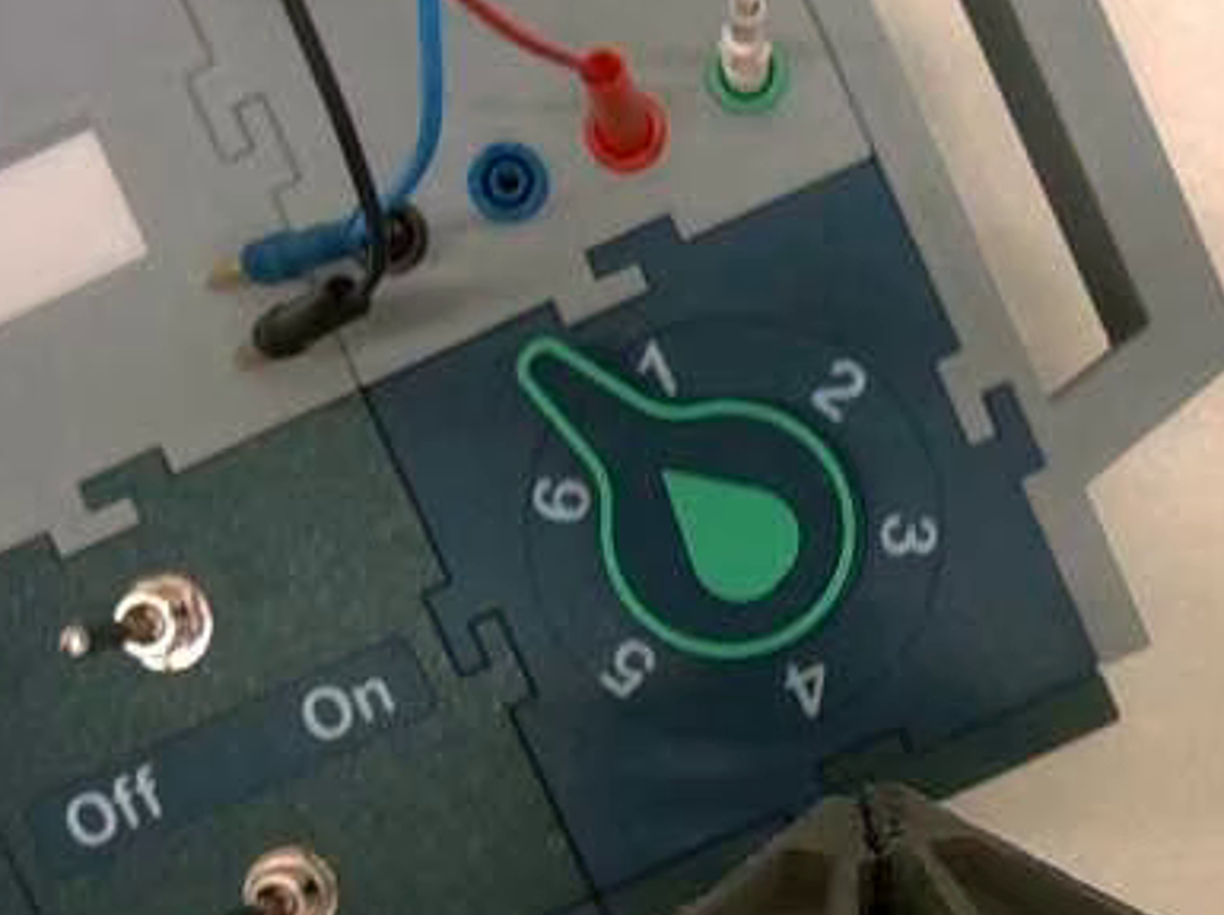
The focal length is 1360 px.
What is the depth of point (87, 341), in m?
0.235
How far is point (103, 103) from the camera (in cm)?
23.3
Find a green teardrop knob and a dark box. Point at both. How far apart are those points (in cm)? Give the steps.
Green teardrop knob: pixel (732, 525), depth ≈ 21.7 cm
Dark box: pixel (408, 506), depth ≈ 23.6 cm
Offset across the image ≈ 5.8 cm
Depth offset = 23.6 − 21.7 = 1.9 cm
Distance = √(offset across the image² + depth offset²) = √(5.8² + 1.9²) = 6.1 cm
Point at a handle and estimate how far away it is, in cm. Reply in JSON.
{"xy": [1044, 125], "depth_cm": 24.3}
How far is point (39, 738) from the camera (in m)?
0.238
